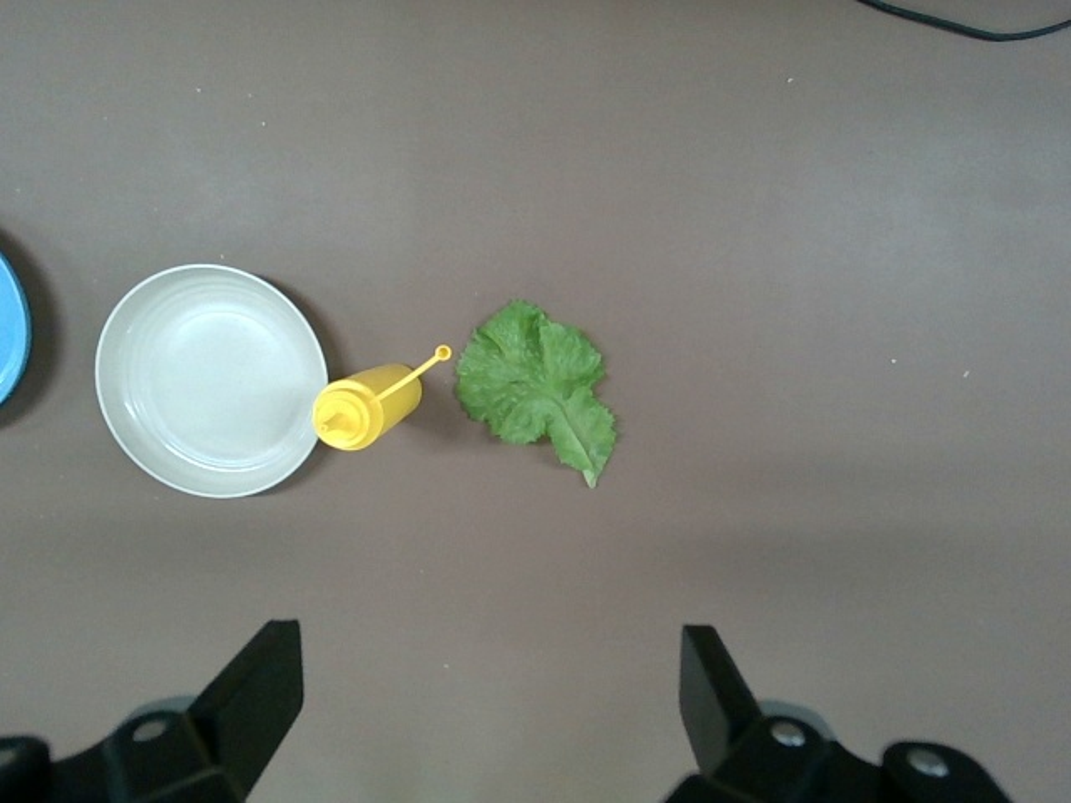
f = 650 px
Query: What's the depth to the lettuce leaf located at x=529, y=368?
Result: 548 mm
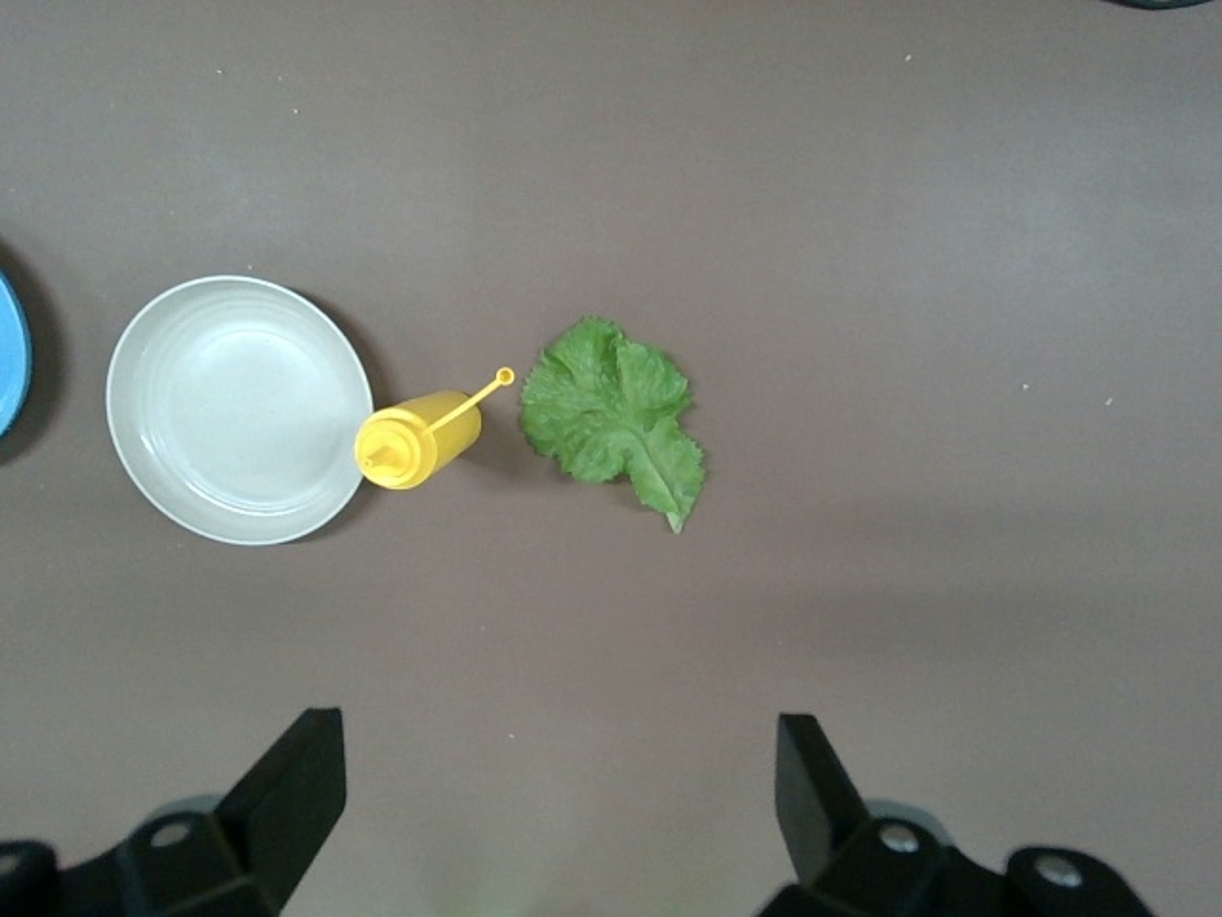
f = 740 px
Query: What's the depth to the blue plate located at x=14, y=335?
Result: 532 mm
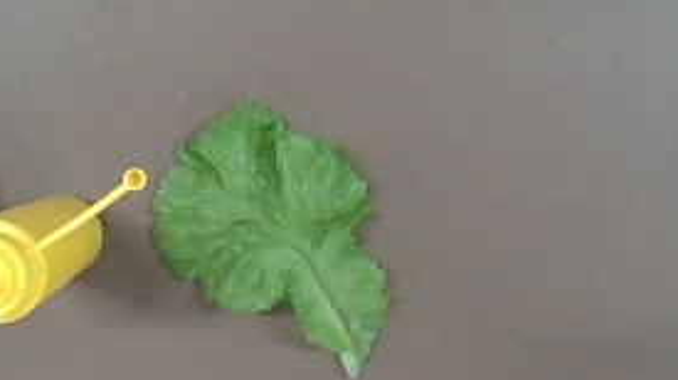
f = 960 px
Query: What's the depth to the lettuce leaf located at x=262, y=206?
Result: 549 mm
